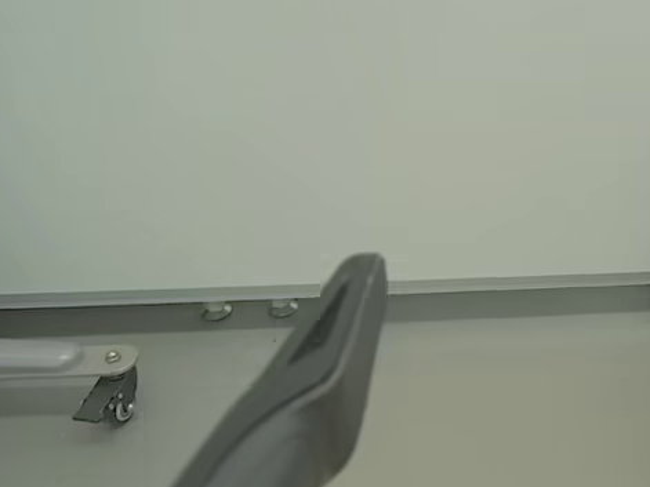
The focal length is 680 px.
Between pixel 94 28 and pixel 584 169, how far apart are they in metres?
0.536

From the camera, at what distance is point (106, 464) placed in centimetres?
76.1

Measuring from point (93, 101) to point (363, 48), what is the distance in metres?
0.282

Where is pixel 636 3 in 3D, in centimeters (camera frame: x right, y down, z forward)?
(32.4, -25.7, 65.8)

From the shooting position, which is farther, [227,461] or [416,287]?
[416,287]

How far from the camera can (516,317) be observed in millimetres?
888

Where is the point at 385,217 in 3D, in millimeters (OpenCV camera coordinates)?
(73, -32, 809)

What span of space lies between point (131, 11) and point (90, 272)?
0.316 meters

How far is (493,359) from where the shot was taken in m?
0.822

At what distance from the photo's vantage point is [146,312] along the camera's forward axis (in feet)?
3.107

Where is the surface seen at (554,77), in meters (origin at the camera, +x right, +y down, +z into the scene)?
(0.248, -0.184, 0.707)

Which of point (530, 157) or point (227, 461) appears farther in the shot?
point (530, 157)

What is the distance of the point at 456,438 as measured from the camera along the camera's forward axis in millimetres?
725

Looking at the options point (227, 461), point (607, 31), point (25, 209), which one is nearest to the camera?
point (227, 461)

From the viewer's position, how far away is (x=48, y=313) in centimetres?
93.6

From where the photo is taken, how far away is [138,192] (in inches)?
32.18

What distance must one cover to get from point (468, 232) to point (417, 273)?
85mm

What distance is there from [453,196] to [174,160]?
0.309 metres

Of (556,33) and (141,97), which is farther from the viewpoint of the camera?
(141,97)

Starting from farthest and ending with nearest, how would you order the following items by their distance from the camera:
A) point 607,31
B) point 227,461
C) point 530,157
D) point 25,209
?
1. point 25,209
2. point 530,157
3. point 607,31
4. point 227,461

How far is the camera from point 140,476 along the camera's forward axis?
0.741 m

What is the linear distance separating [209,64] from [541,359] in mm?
509

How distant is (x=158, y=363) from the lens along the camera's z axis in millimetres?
890
